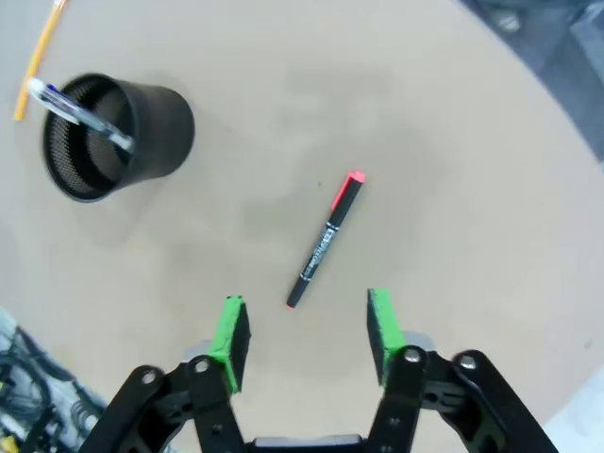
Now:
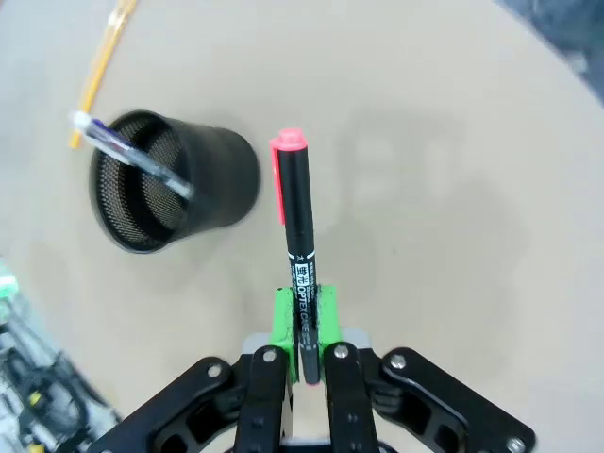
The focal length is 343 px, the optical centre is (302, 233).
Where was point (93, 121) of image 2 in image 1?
[47, 85]
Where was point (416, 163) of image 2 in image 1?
[337, 109]
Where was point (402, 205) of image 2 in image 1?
[325, 147]
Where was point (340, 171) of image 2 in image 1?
[267, 119]
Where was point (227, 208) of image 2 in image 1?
[166, 157]
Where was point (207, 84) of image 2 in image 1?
[144, 48]
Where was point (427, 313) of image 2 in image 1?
[355, 246]
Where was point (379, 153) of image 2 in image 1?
[303, 101]
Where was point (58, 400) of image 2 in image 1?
[20, 384]
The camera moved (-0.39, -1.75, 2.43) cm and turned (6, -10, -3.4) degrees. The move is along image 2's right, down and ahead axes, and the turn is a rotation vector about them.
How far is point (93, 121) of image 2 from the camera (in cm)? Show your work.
Match in image 1: (47, 85)
Lens distortion: too large to triangulate
Depth by eye ≈ 16.1 cm
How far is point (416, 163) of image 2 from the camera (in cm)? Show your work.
Match in image 1: (337, 109)
Lens distortion: too large to triangulate
Depth by eye ≈ 23.0 cm
